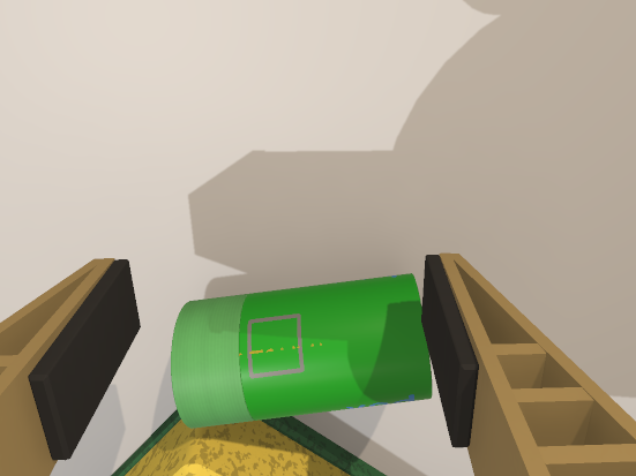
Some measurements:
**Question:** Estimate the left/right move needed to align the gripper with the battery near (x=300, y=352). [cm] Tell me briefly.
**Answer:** 0.3 centimetres to the right.

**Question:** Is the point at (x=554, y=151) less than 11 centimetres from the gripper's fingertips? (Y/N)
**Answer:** Y

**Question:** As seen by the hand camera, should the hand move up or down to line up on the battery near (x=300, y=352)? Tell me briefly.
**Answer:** Down, in the image.

